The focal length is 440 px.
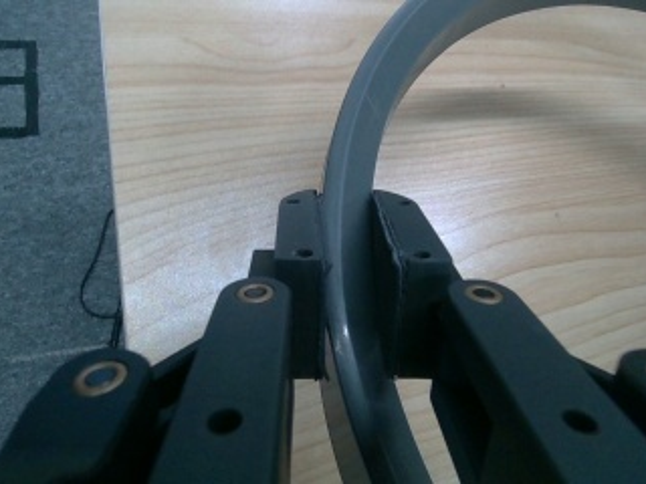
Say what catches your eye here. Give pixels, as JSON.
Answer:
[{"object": "grey band", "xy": [356, 202]}]

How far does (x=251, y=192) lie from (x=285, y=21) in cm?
8.9

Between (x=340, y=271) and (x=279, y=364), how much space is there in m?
0.04

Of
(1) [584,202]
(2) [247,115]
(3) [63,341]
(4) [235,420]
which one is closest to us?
(4) [235,420]

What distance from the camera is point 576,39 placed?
244 mm

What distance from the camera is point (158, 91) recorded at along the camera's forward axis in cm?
17.3

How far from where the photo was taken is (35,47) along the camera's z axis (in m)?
0.84

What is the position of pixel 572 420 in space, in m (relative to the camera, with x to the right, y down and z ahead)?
(0.031, 0.022, 0.054)

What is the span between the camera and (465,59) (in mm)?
218

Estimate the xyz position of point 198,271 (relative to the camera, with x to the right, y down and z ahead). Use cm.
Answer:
(-4.4, 1.0, 15.4)

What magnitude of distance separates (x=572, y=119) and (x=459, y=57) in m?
0.07

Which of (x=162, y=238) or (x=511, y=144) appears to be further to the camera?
(x=511, y=144)

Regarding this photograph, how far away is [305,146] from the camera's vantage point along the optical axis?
18.0cm

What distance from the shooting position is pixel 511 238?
0.19 meters

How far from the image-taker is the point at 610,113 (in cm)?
23.0

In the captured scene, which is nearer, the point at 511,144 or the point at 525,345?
the point at 525,345

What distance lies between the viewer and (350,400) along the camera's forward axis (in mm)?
85

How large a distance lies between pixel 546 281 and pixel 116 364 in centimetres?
17.6
